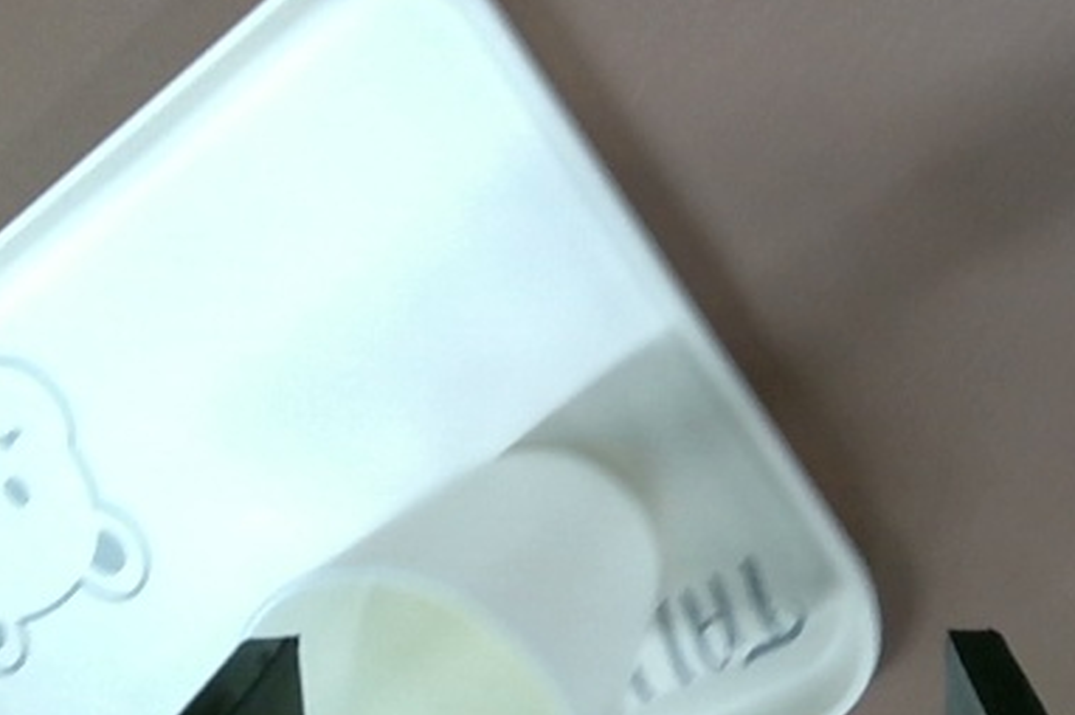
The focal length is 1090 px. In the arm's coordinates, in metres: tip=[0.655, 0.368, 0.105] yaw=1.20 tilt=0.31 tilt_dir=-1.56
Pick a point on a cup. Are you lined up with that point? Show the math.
Cup: at (474, 631)
Going straight down, the gripper lands at: (763, 417)
Gap right in the picture: about -0.044 m
Gap up in the picture: about -0.025 m
Picture right, in the arm's axes = (cos(yaw), sin(yaw)) = (cos(1.20), sin(1.20)) = (0.362, 0.932)
Picture up, in the arm's axes = (-sin(yaw), cos(yaw)) = (-0.932, 0.362)
Move = gap right * picture right + gap up * picture up = -0.044 * (0.362, 0.932) + (-0.025) * (-0.932, 0.362) = (0.007, -0.050) m
Goal = tip + move = (0.655, 0.368) + (0.007, -0.050) = (0.662, 0.318) m
Distance to move = sqrt(0.007^2 + (-0.050)^2) = 0.050 m
Lined up (within 0.02 m)? 0.050 >= 0.02, so no
